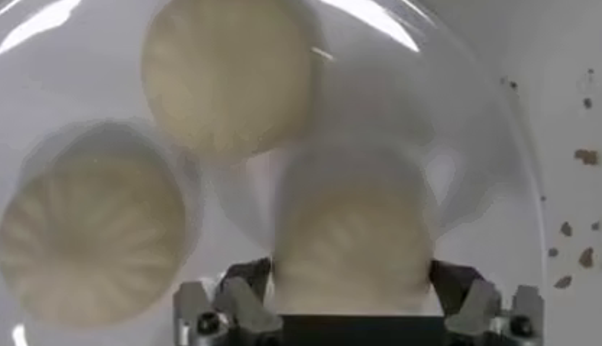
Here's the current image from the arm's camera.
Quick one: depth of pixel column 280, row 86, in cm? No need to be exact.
21
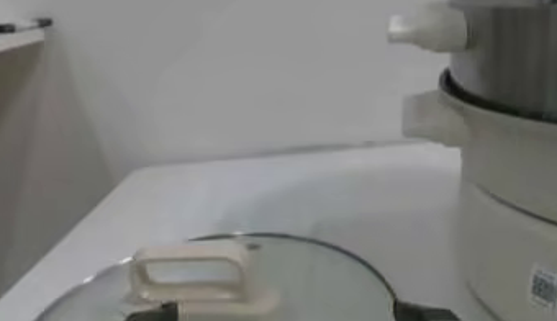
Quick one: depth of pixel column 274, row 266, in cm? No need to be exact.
45
